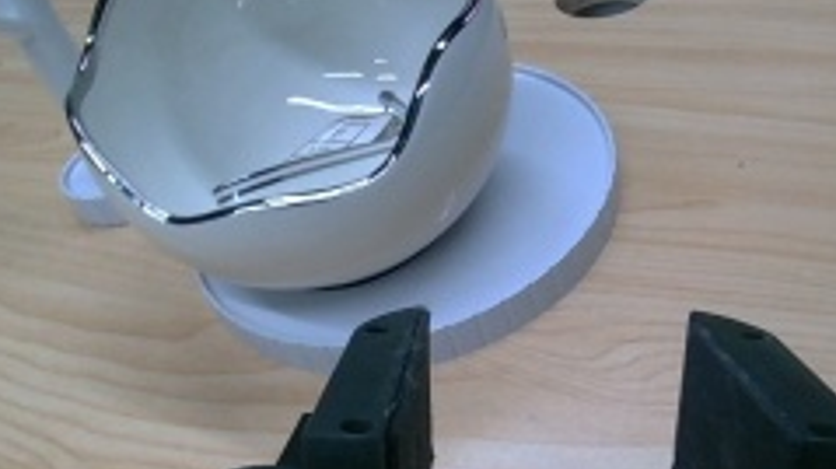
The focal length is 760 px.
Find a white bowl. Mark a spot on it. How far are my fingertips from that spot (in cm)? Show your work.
Where the fingertips would meet: pixel (555, 390), depth ≈ 11.2 cm
White bowl: pixel (292, 89), depth ≈ 28.6 cm
Ahead = object depth − fingertip depth = 28.6 − 11.2 = 17.4 cm
Right of the fingertips ≈ -8.5 cm
Down from the fingertips ≈ -10.3 cm
Straight-line distance = √(ahead² + right² + down²) = √(17.4² + (-8.5)² + (-10.3)²) = 21.9 cm
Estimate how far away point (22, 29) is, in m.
0.29
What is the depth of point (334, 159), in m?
0.26
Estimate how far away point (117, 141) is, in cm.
24.4
